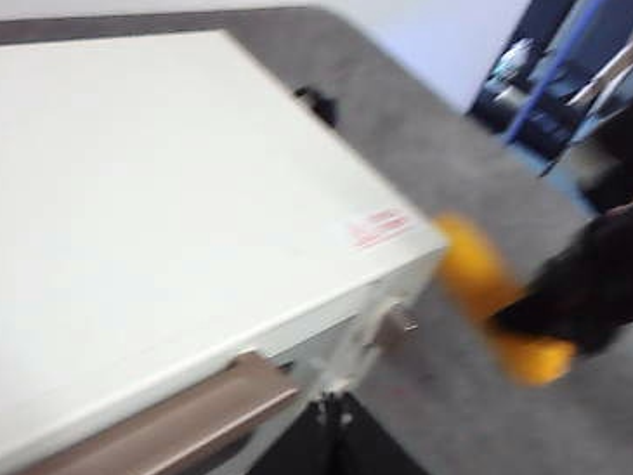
Sideways, where's the handle at 113,460 compared to the fingertips? Reply in plain English.

75mm left, approximately.

